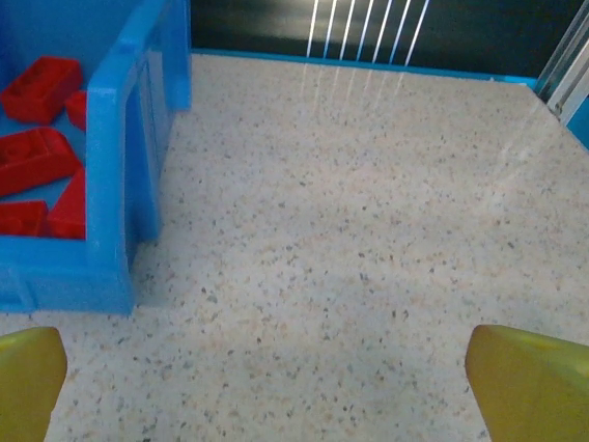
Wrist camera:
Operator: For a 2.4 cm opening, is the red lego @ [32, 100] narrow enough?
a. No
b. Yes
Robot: a.
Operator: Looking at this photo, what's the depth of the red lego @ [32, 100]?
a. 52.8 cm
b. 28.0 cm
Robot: b.
